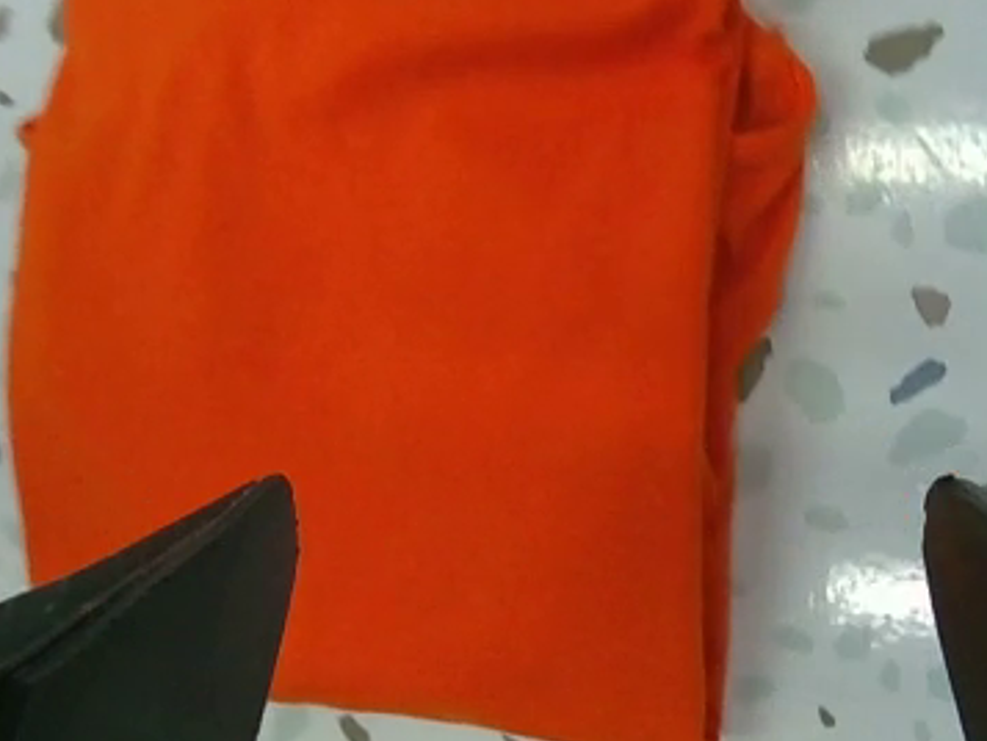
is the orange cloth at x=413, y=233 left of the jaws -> Yes
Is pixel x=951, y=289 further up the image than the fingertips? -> Yes
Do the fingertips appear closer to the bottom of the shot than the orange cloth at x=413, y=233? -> Yes
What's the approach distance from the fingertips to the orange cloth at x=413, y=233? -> 14.3 cm
